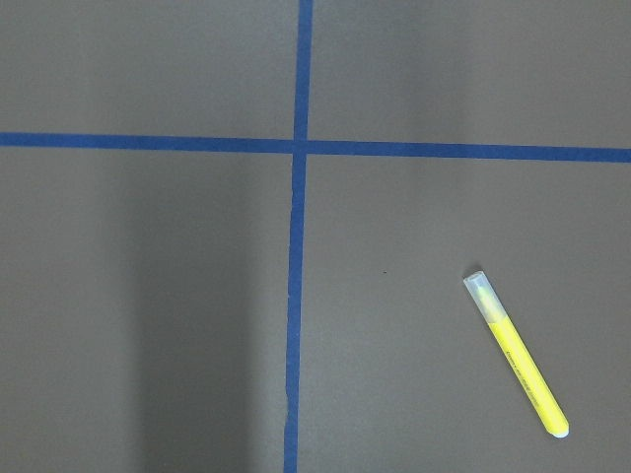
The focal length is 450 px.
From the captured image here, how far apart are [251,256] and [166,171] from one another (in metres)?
0.09

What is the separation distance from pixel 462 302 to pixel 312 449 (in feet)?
0.52

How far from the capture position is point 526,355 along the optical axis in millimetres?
331

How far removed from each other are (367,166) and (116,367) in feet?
0.79

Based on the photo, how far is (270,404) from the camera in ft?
1.11

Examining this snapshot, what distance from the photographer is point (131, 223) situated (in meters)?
0.34

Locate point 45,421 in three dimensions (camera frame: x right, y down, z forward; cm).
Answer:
(-20.4, 14.1, 34.3)

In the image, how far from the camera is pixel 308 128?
1.091 ft

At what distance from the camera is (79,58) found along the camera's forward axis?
0.33m

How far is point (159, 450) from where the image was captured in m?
0.34

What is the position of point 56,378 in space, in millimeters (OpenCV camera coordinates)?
(-195, 109, 342)

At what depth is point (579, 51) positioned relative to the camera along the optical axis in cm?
32.8

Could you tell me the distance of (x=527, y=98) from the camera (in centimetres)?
32.9

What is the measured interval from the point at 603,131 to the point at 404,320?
7.87 inches

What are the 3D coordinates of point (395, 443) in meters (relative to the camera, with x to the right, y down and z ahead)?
(0.060, 0.156, 0.339)

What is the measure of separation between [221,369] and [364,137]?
202 millimetres

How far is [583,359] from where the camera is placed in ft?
1.10

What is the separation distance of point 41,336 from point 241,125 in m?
0.22
